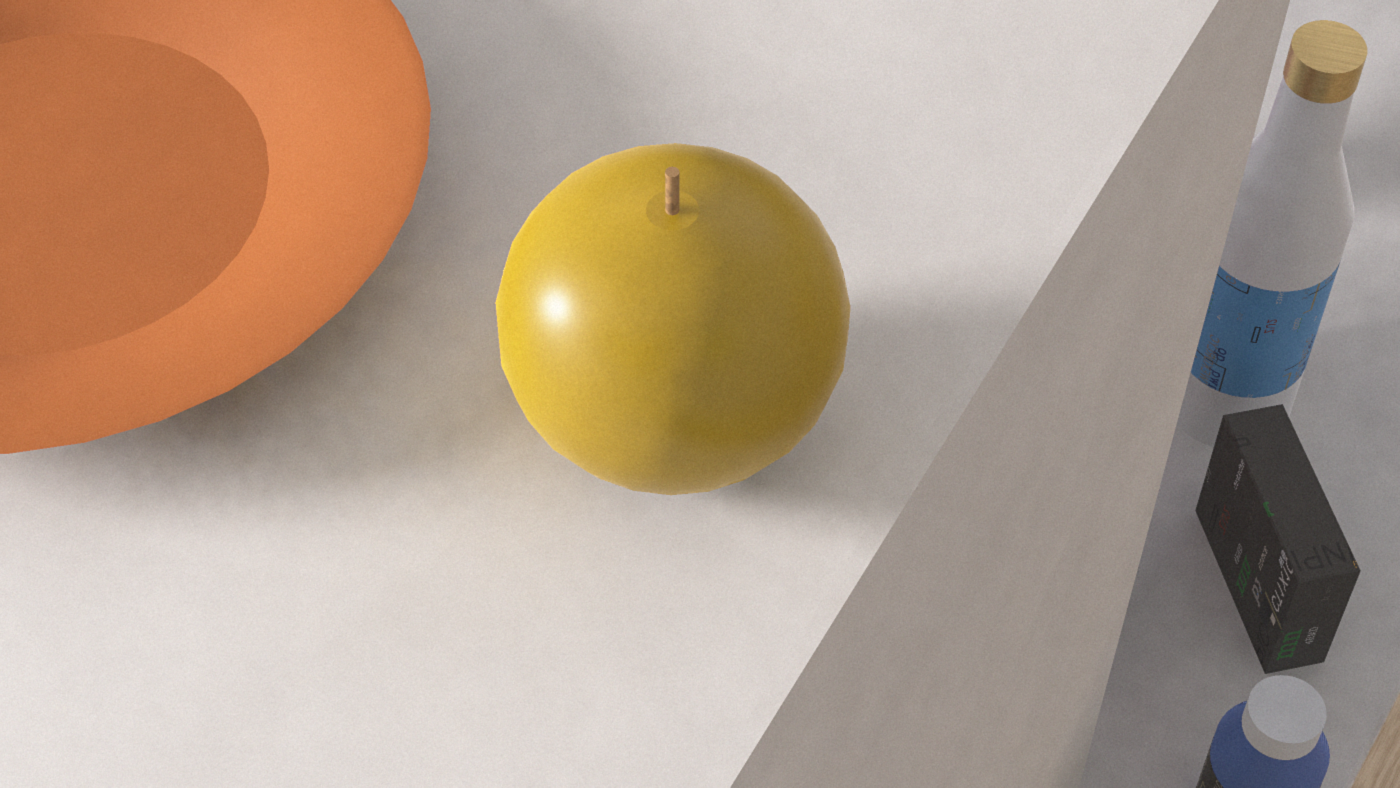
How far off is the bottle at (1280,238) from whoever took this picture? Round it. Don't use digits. one hundred two centimetres
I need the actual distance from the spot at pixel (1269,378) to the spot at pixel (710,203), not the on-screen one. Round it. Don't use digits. seventy centimetres
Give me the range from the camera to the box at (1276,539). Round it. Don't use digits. one hundred two centimetres
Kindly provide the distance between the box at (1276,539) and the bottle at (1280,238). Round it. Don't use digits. thirteen centimetres
